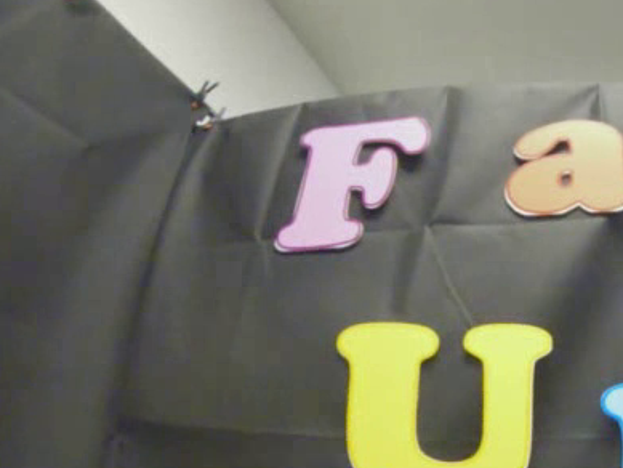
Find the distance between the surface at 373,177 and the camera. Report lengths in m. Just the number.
1.067
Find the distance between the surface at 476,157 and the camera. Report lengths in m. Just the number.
0.986
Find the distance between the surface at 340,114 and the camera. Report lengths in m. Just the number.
1.213
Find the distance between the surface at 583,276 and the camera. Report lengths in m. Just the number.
0.752
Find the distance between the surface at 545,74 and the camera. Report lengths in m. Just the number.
2.437
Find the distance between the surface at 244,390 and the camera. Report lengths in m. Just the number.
0.908
